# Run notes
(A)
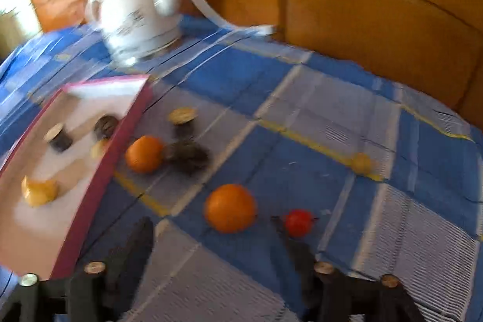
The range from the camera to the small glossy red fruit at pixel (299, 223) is 184 mm.
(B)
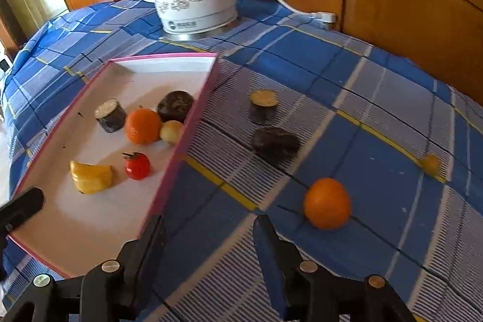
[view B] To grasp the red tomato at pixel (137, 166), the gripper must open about 26 mm.
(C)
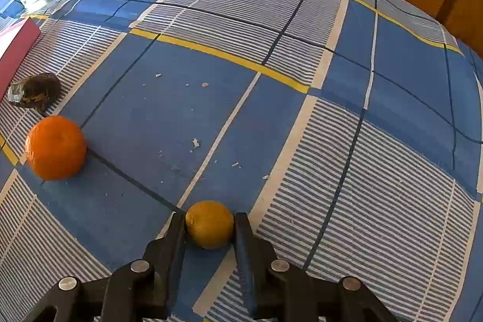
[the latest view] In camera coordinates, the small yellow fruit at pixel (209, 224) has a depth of 107 mm.
